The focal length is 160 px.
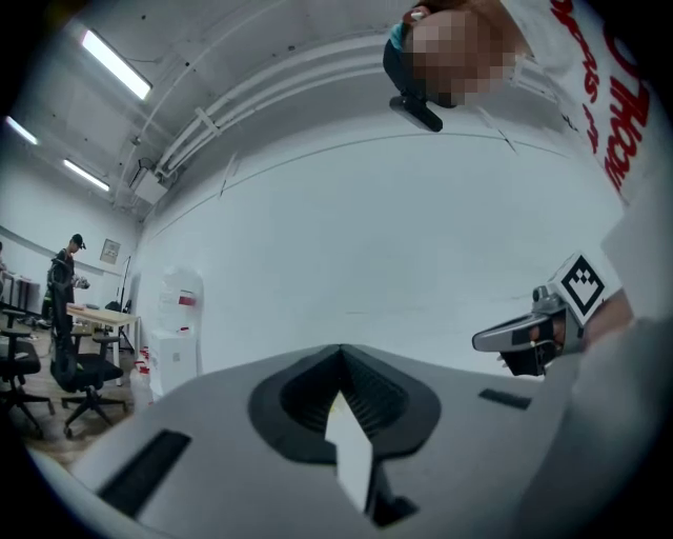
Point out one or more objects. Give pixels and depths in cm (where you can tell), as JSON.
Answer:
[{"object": "water dispenser", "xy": [176, 322]}, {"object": "bare white wall", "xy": [378, 243], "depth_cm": 63.8}]

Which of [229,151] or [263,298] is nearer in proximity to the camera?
[263,298]

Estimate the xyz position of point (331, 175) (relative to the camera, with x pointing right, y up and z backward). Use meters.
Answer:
(-0.026, 0.516, -0.800)

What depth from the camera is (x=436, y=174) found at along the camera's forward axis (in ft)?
2.090

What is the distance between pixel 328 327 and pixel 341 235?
39.7cm

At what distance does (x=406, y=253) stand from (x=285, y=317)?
1.900ft

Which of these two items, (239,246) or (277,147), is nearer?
(239,246)

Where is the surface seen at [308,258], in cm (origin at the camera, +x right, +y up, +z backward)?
(-12.6, 4.7, -70.8)

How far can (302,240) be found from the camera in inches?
29.17

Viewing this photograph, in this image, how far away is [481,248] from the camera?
512mm

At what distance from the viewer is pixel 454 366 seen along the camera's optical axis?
0.442 meters

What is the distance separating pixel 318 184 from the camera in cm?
80.8

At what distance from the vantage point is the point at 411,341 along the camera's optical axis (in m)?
0.513

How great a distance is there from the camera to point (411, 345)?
51.0 centimetres

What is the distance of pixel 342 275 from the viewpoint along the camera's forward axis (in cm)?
64.7

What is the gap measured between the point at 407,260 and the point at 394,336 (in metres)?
0.293

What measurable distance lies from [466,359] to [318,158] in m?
1.258

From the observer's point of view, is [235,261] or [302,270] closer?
[302,270]
